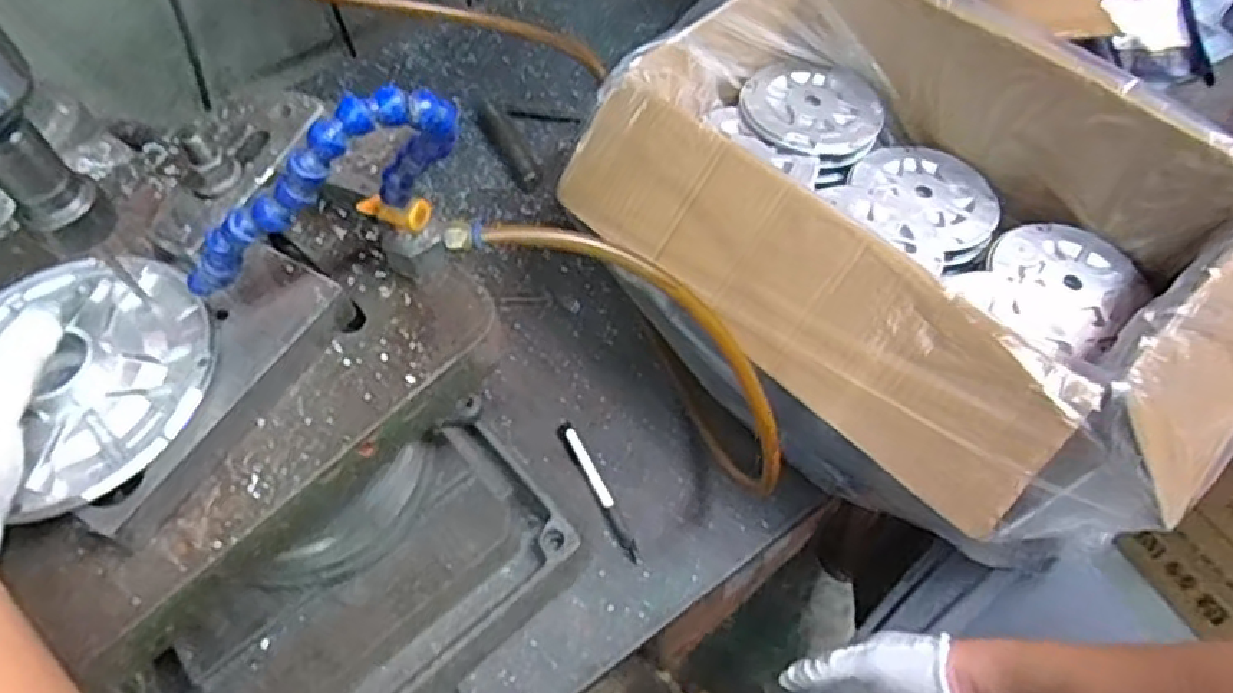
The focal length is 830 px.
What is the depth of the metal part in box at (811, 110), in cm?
81.2
